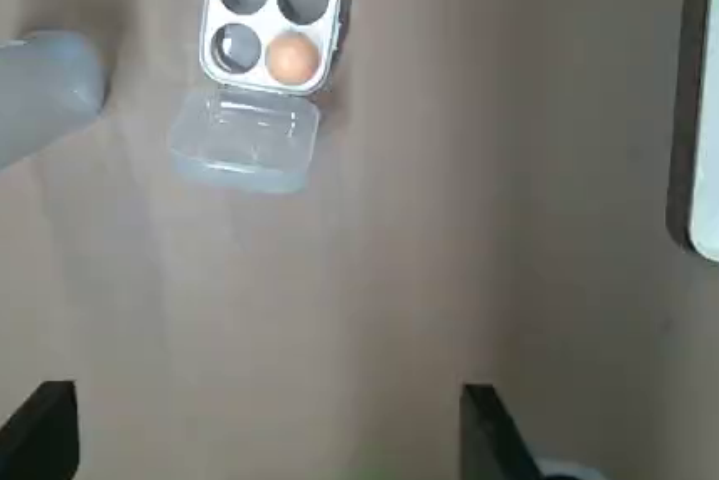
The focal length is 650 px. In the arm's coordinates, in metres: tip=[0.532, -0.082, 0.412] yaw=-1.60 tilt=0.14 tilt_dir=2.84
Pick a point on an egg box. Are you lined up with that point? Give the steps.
Egg box: pixel (243, 135)
Where the gripper would land: (324, 115)
Error right in the picture ≈ -0.056 m
Error up in the picture ≈ -0.001 m
Picture right, in the arm's axes = (cos(yaw), sin(yaw)) = (cos(-1.60), sin(-1.60)) = (-0.029, -1.000)
Picture up, in the arm's axes = (-sin(yaw), cos(yaw)) = (1.000, -0.029)
Move = error right × picture right + error up × picture up = -0.056 × (-0.029, -1.000) + (-0.001) × (1.000, -0.029) = (0.001, 0.056) m
New position = tip + move = (0.532, -0.082) + (0.001, 0.056) = (0.533, -0.026) m
Distance to move = √(0.001² + 0.056²) = 0.056 m
Lined up (within 0.02 m)? 0.056 ≥ 0.02, so no
